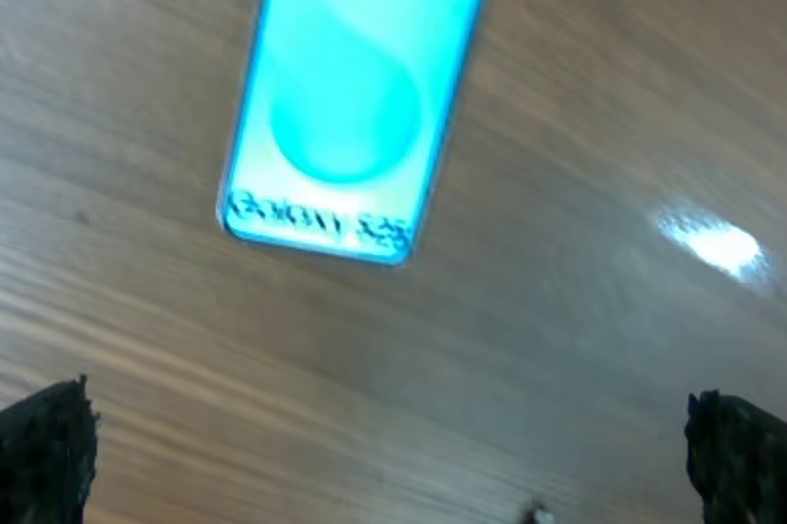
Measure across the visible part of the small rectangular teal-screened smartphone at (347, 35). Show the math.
Physical size ≈ 6.7 cm
Edges: (260, 19), (462, 58)
Apparent size = √((462 - 260)² + (58 - 19)²) = 206 px
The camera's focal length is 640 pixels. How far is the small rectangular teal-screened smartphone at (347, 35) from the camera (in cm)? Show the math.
Depth = focal length × physical size / apparent size = 640 × 6.7 / 206 = 20.8 cm
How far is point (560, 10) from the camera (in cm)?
22.8
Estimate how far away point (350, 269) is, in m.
0.244
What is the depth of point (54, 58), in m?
0.202
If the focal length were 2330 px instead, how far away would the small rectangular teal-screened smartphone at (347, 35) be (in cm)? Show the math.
Depth = focal length × physical size / apparent size = 2330 × 6.7 / 206 = 75.8 cm
